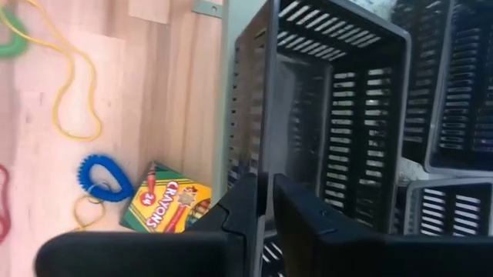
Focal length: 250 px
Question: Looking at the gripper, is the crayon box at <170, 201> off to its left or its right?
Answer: left

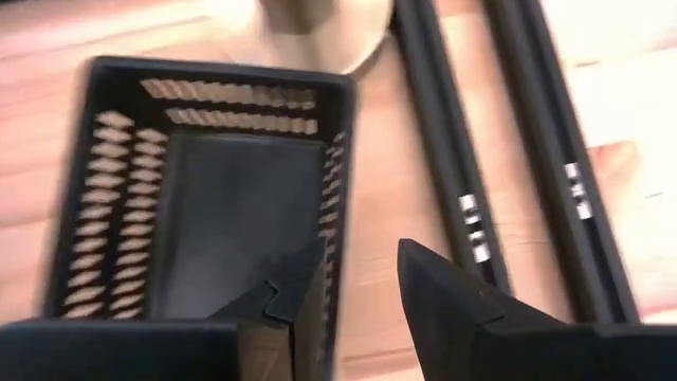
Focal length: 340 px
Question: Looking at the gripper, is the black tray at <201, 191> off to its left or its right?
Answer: left

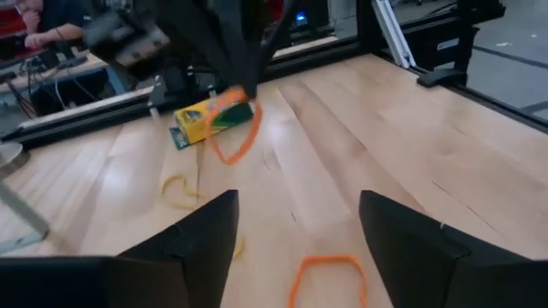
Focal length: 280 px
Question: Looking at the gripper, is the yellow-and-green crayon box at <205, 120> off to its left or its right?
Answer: left

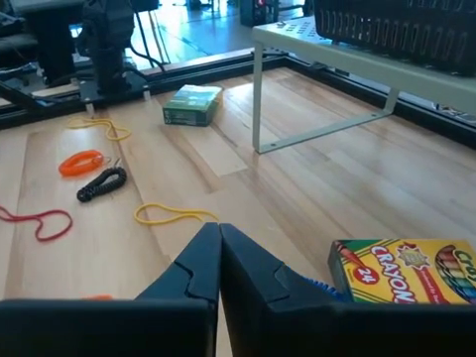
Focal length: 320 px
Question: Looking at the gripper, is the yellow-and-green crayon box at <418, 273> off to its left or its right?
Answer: right

